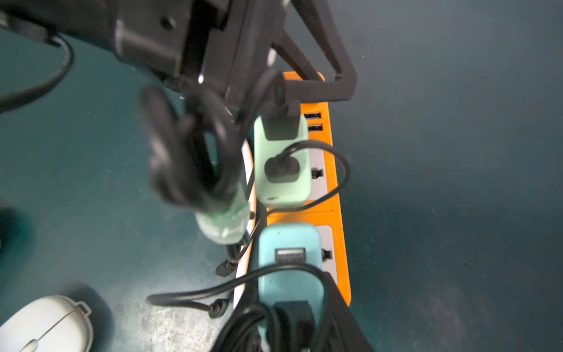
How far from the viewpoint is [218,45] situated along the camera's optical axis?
0.221ft

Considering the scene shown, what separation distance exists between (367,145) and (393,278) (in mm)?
102

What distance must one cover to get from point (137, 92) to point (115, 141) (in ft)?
0.164

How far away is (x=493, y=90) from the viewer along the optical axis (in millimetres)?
187

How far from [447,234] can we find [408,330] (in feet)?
0.243

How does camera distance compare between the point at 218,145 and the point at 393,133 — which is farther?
the point at 393,133

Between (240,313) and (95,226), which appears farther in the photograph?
(95,226)

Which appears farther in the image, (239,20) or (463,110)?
(463,110)

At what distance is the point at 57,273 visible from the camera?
0.158m

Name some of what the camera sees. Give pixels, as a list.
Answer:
- teal adapter (289, 238)
- mint adapter (286, 191)

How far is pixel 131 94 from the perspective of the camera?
7.78 inches

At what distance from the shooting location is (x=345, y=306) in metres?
0.074

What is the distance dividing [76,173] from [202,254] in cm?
13.8

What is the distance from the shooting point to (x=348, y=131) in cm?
18.0

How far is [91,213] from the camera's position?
0.555ft

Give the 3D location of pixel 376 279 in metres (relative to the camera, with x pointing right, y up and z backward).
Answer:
(0.067, -0.076, -0.150)

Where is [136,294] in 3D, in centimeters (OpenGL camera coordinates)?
(-11.7, -8.9, -15.3)

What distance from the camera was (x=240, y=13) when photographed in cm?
6.7
